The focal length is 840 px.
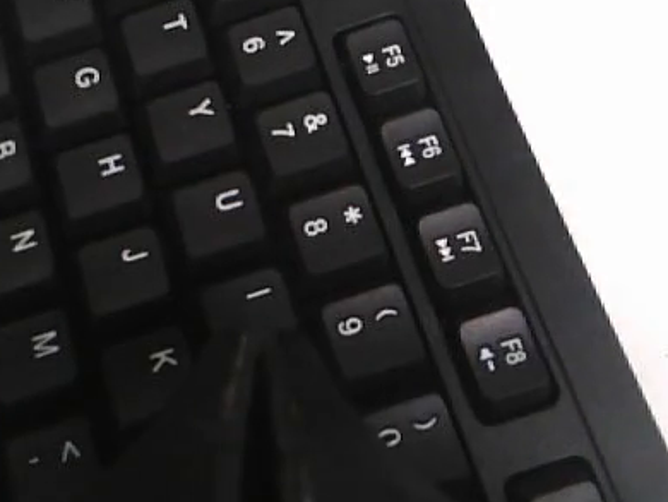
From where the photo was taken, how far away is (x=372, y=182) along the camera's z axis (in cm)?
15.4

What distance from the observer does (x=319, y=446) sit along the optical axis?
0.09 m

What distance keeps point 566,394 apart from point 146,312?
7.1cm

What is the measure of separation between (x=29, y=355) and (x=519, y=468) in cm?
8.4

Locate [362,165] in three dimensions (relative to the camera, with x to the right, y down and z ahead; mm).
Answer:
(5, -16, 155)

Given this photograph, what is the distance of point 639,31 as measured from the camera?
0.19m

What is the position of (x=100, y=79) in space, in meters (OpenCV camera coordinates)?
(-0.045, -0.033, 0.157)

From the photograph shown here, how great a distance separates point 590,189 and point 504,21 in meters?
0.04

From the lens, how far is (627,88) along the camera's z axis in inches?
7.26

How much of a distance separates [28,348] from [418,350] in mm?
67

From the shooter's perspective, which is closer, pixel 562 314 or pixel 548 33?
pixel 562 314

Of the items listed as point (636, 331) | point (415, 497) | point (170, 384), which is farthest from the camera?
point (636, 331)

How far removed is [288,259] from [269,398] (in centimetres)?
5.5

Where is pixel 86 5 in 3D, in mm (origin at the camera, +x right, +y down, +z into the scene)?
(-49, -48, 160)

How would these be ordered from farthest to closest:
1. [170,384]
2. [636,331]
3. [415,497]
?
1. [636,331]
2. [170,384]
3. [415,497]

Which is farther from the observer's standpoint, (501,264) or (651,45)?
(651,45)

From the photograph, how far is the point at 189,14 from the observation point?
160 mm

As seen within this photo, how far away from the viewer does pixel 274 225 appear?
0.497 ft

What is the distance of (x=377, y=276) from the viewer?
0.491ft

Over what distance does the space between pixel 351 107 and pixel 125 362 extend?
62 millimetres

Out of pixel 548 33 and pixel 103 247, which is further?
pixel 548 33

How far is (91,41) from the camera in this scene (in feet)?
0.53

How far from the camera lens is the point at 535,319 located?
0.15 m
